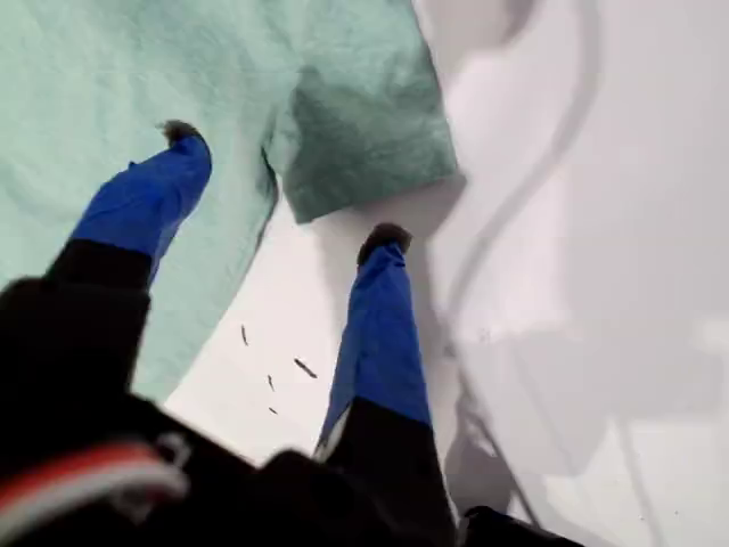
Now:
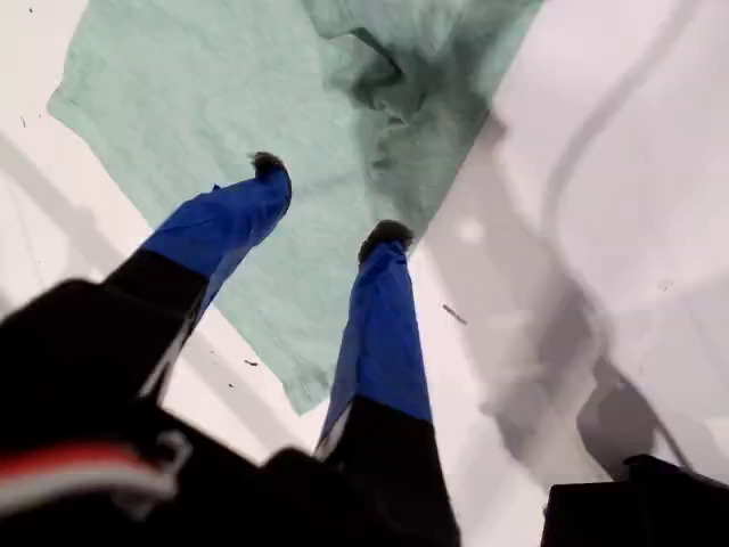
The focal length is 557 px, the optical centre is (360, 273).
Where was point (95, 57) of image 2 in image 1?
out of view
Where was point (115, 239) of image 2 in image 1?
out of view
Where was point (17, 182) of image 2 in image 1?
out of view
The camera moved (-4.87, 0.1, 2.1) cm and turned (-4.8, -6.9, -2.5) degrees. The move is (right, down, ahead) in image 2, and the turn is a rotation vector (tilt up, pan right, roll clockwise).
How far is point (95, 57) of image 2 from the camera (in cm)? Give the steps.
In image 1: out of view, so can't triangulate
Estimated depth ≈ 34.5 cm
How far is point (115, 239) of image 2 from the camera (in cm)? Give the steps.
In image 1: out of view, so can't triangulate
Estimated depth ≈ 39.5 cm
